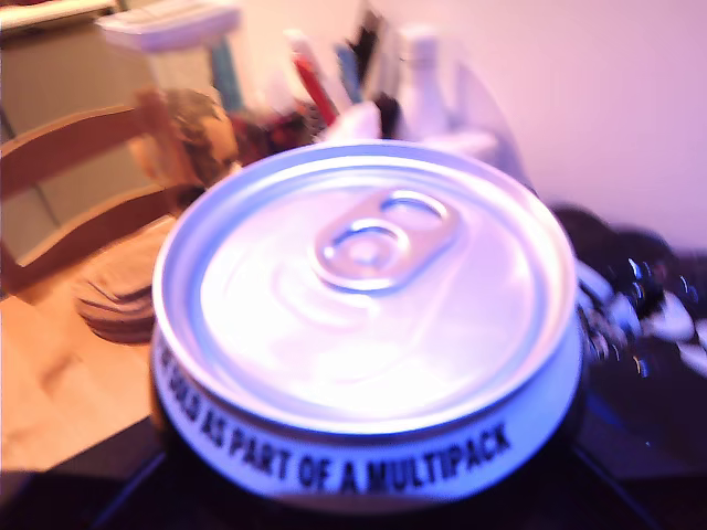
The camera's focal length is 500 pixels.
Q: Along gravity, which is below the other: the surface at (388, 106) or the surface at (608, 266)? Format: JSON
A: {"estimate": "surface at (608, 266)"}
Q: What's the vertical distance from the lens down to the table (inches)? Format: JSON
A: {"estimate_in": 15.9}
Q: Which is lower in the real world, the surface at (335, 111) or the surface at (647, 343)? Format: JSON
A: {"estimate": "surface at (647, 343)"}
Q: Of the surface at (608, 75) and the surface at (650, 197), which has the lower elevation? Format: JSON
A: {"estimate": "surface at (650, 197)"}
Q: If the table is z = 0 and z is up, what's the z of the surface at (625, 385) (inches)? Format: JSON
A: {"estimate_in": 4.8}
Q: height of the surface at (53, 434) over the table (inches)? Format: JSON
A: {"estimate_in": 0.0}
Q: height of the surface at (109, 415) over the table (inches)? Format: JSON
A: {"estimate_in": 0.0}
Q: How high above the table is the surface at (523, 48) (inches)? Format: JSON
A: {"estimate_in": 10.3}
